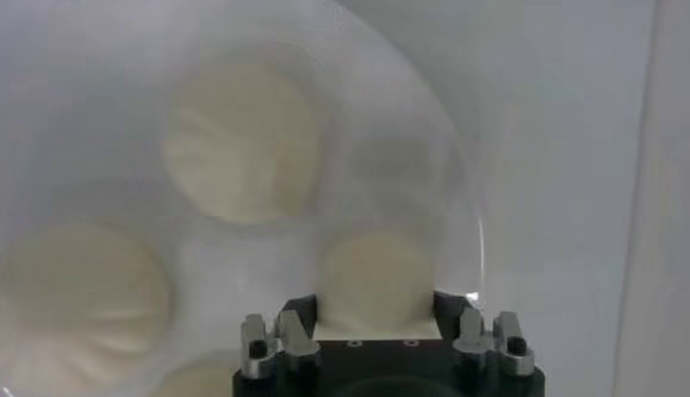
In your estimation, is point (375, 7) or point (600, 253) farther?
point (600, 253)

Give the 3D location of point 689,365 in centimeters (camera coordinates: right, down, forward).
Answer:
(25.9, 12.5, 28.1)

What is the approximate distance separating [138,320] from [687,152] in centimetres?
38.7

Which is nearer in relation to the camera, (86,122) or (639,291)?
(86,122)

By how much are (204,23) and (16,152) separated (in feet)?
0.402

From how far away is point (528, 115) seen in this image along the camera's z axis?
0.260 m

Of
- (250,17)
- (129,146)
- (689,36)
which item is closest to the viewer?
(250,17)

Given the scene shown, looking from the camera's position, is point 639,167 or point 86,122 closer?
point 86,122

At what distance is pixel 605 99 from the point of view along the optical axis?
0.277 m

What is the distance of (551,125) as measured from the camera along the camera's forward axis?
26.6 centimetres

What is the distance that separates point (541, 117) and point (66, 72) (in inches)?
10.79

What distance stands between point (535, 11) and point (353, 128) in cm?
15.2

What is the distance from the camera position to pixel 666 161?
0.938ft

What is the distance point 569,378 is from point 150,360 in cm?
29.3

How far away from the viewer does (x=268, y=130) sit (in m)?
0.227

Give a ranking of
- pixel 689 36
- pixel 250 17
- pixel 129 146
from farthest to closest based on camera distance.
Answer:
pixel 689 36, pixel 129 146, pixel 250 17

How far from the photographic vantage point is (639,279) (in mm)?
292

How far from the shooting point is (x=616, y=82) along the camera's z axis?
0.279 meters

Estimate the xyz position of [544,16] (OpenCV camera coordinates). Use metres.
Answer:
(0.132, -0.121, 0.259)

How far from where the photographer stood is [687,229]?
0.277m

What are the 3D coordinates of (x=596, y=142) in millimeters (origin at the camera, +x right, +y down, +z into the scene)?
(181, -40, 277)

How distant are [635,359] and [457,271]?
17.5cm

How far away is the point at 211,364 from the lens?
234 mm
